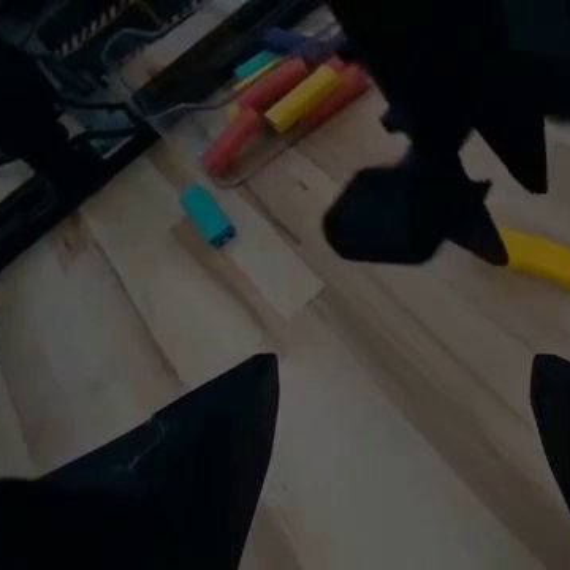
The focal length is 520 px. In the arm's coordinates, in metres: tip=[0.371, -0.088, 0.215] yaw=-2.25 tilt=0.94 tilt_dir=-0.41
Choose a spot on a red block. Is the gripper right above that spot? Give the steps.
Red block: pixel (238, 133)
Going straight down, the gripper lands at: (516, 509)
Error right in the image ~ -0.210 m
Error up in the image ~ 0.345 m
Image right, in the arm's axes = (cos(yaw), sin(yaw)) = (cos(-2.25), sin(-2.25)) = (-0.628, -0.778)
Image up, in the arm's axes = (-sin(yaw), cos(yaw)) = (0.778, -0.628)
Move = error right * image right + error up * image up = -0.210 * (-0.628, -0.778) + 0.345 * (0.778, -0.628) = (0.400, -0.053) m
New position = tip + move = (0.371, -0.088) + (0.400, -0.053) = (0.771, -0.141) m
Length of the move = sqrt(0.400**2 + (-0.053)**2) = 0.403 m
Lined up (within 0.02 m)? 0.403 >= 0.02, so no
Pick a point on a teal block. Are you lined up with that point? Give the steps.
Teal block: pixel (200, 206)
Going straight down, the gripper lands at: (516, 509)
Error right in the image ~ -0.244 m
Error up in the image ~ 0.268 m
Image right, in the arm's axes = (cos(yaw), sin(yaw)) = (cos(-2.25), sin(-2.25)) = (-0.628, -0.778)
Image up, in the arm's axes = (-sin(yaw), cos(yaw)) = (0.778, -0.628)
Move = error right * image right + error up * image up = -0.244 * (-0.628, -0.778) + 0.268 * (0.778, -0.628) = (0.362, 0.022) m
New position = tip + move = (0.371, -0.088) + (0.362, 0.022) = (0.733, -0.066) m
Length of the move = sqrt(0.362**2 + 0.022**2) = 0.363 m
Lined up (within 0.02 m)? 0.363 >= 0.02, so no
